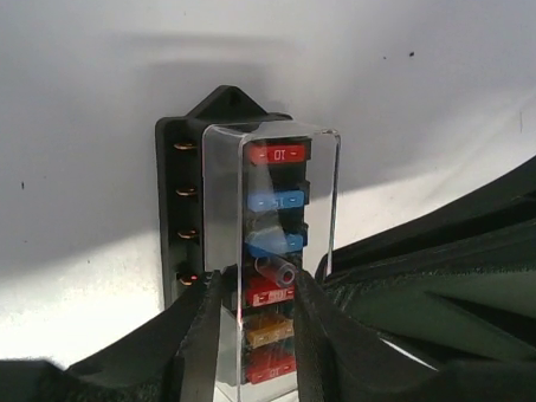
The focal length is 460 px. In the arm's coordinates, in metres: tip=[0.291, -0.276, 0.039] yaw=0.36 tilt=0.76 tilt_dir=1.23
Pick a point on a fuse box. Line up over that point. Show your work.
Fuse box: pixel (275, 188)
Spot straight below the gripper: (237, 276)
Offset right in the picture ≈ 0.012 m
Offset up in the picture ≈ 0.027 m
Picture right, in the arm's axes = (cos(yaw), sin(yaw)) = (cos(0.36), sin(0.36)) = (0.936, 0.352)
Picture up, in the arm's axes = (-sin(yaw), cos(yaw)) = (-0.352, 0.936)
Move = offset right × picture right + offset up × picture up = 0.012 × (0.936, 0.352) + 0.027 × (-0.352, 0.936) = (0.002, 0.029) m
Target = tip + move = (0.291, -0.276) + (0.002, 0.029) = (0.293, -0.247) m
Length of the move = √(0.002² + 0.029²) = 0.029 m
Already lined up (within 0.02 m)? 0.029 ≥ 0.02, so no
